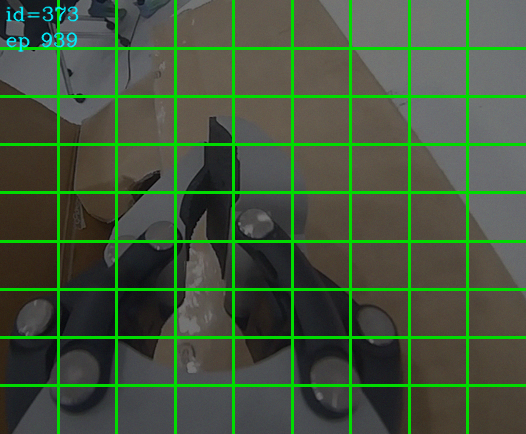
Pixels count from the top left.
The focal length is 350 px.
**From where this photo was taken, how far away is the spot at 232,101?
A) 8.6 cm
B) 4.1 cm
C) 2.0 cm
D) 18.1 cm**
D)

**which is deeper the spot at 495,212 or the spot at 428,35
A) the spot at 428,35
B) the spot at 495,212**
A)

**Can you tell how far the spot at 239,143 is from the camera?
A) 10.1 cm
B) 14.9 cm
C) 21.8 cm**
A)

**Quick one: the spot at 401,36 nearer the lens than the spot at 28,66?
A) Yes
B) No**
A)

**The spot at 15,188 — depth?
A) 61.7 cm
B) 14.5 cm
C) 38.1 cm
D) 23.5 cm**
D)

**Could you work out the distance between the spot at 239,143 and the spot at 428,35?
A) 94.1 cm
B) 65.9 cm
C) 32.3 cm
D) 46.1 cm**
C)

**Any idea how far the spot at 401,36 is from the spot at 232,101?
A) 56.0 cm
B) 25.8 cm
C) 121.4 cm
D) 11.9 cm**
B)

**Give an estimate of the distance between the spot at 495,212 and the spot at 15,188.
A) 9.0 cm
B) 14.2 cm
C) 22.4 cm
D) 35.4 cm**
D)

